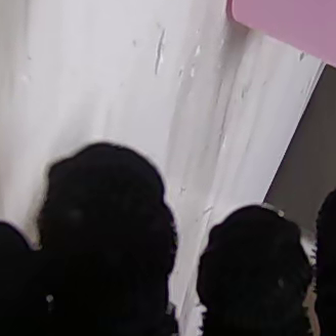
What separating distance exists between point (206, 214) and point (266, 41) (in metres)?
0.118

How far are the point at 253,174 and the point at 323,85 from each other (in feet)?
0.477

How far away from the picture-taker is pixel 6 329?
0.269 ft

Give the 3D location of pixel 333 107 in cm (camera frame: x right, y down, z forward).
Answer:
(16.2, -5.8, 54.0)

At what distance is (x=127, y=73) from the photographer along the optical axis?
20.2 centimetres

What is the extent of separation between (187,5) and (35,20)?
8.5 centimetres

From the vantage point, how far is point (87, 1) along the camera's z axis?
166 millimetres

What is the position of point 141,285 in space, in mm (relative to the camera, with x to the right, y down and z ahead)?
(-4, 18, 86)

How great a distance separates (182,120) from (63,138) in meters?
0.095

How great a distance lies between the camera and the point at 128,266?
0.084 meters

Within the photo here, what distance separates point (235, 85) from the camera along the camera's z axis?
1.032ft

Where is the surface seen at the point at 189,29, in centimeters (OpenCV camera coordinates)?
(0.9, -5.5, 23.2)

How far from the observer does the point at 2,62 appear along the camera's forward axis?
146mm

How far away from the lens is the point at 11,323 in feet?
0.271

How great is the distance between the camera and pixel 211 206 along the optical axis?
1.256ft

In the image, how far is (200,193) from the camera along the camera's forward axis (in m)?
0.345
